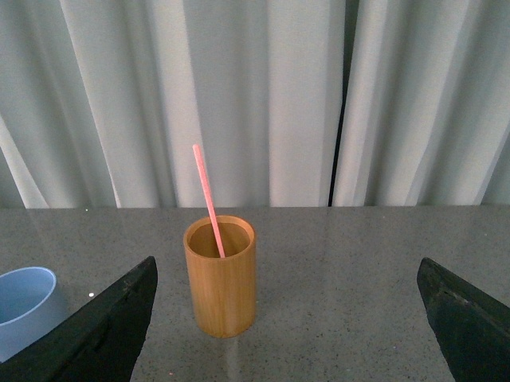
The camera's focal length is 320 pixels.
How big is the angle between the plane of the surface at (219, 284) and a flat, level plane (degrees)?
89°

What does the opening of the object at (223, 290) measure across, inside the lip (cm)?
7.5 cm

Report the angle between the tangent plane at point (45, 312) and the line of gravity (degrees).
6°

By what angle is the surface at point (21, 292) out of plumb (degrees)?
9°

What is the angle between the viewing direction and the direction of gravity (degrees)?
61°

